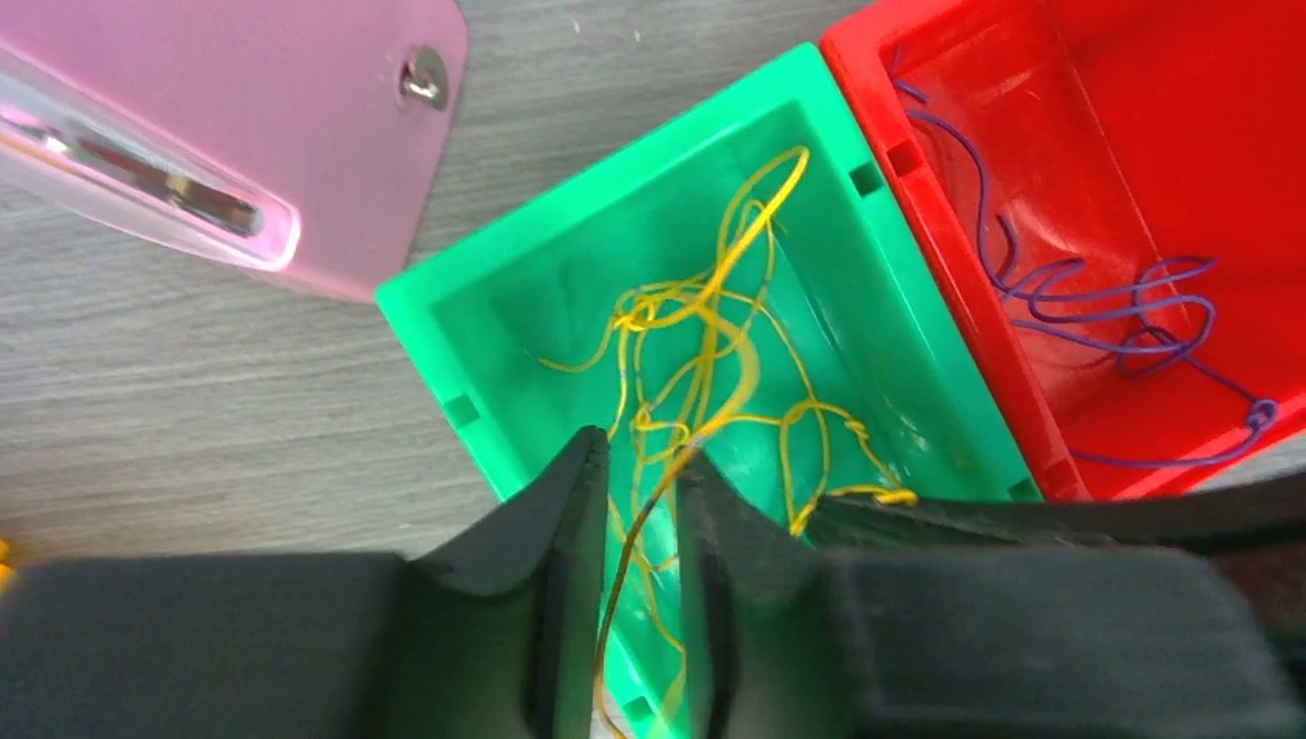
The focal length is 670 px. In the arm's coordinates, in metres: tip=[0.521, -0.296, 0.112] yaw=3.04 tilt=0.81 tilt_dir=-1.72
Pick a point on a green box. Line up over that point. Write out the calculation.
Green box: at (564, 242)
Spot straight below the gripper: (631, 407)
Gap right in the picture ≈ -0.018 m
Gap up in the picture ≈ 0.048 m
Picture right, in the arm's axes = (cos(yaw), sin(yaw)) = (cos(3.04), sin(3.04)) = (-0.995, 0.101)
Picture up, in the arm's axes = (-sin(yaw), cos(yaw)) = (-0.101, -0.995)
Move = gap right · picture right + gap up · picture up = -0.018 · (-0.995, 0.101) + 0.048 · (-0.101, -0.995) = (0.013, -0.050) m
New position = tip + move = (0.521, -0.296) + (0.013, -0.050) = (0.534, -0.346) m
Distance to move = √(0.013² + (-0.050)²) = 0.052 m
Lined up before moving (within 0.02 m)? 0.052 ≥ 0.02, so no
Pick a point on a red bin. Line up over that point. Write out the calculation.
Red bin: at (1121, 100)
Spot straight below the gripper: (631, 407)
Gap right in the picture ≈ 0.164 m
Gap up in the picture ≈ 0.103 m
Picture right, in the arm's axes = (cos(yaw), sin(yaw)) = (cos(3.04), sin(3.04)) = (-0.995, 0.101)
Picture up, in the arm's axes = (-sin(yaw), cos(yaw)) = (-0.101, -0.995)
Move = gap right · picture right + gap up · picture up = 0.164 · (-0.995, 0.101) + 0.103 · (-0.101, -0.995) = (-0.174, -0.086) m
New position = tip + move = (0.521, -0.296) + (-0.174, -0.086) = (0.347, -0.382) m
Distance to move = √((-0.174)² + (-0.086)²) = 0.194 m
Lined up before moving (within 0.02 m)? 0.194 ≥ 0.02, so no
